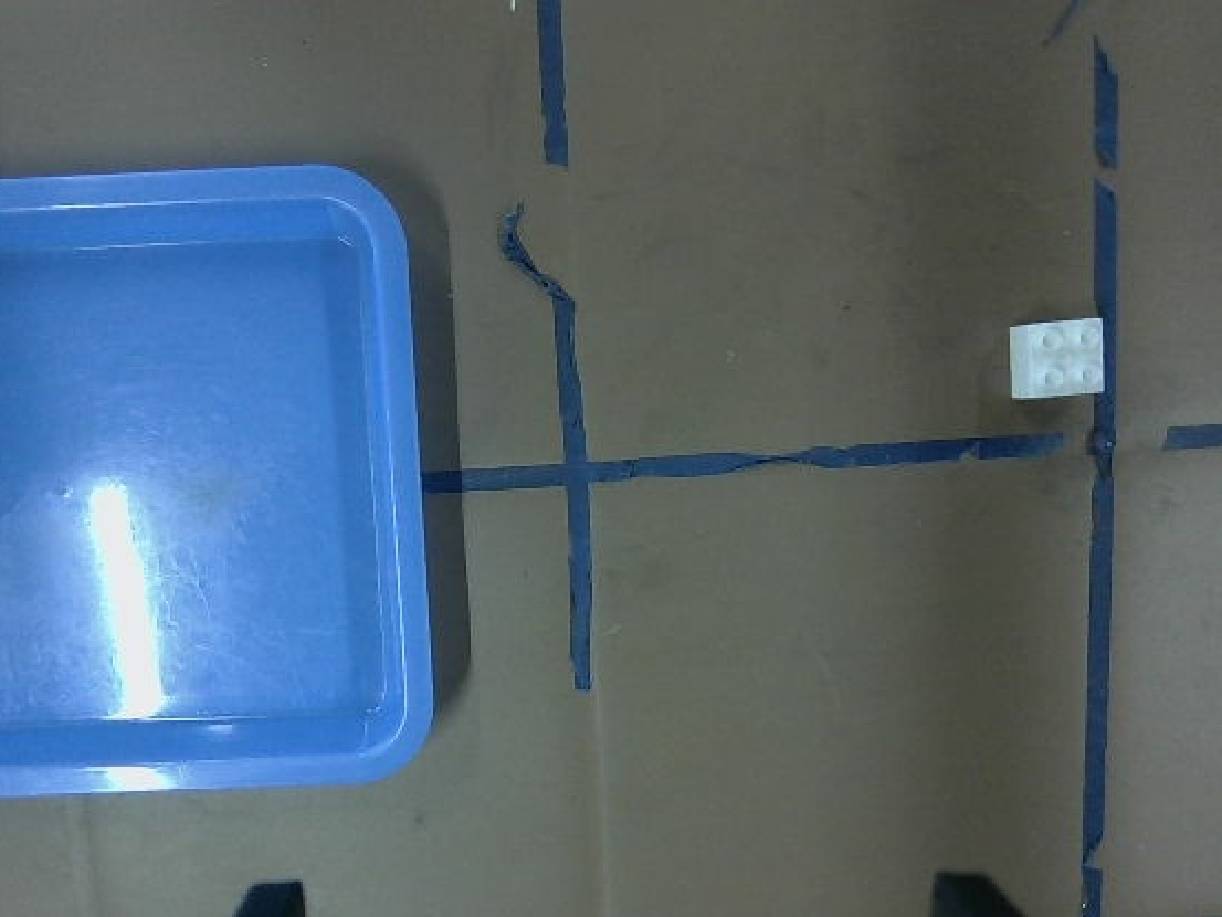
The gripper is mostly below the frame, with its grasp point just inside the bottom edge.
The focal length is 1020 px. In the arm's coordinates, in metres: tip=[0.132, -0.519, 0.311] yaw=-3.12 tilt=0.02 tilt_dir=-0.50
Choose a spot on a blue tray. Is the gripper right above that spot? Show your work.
Blue tray: at (127, 535)
Going straight down, the gripper lands at: (577, 599)
Gap right in the picture ~ -0.206 m
Gap up in the picture ~ 0.032 m
Picture right, in the arm's axes = (cos(yaw), sin(yaw)) = (cos(-3.12), sin(-3.12)) = (-1.000, -0.022)
Picture up, in the arm's axes = (-sin(yaw), cos(yaw)) = (0.022, -1.000)
Move = gap right * picture right + gap up * picture up = -0.206 * (-1.000, -0.022) + 0.032 * (0.022, -1.000) = (0.207, -0.027) m
New position = tip + move = (0.132, -0.519) + (0.207, -0.027) = (0.339, -0.546) m
Length of the move = sqrt(0.207**2 + (-0.027)**2) = 0.209 m
Lined up (within 0.02 m)? 0.209 >= 0.02, so no
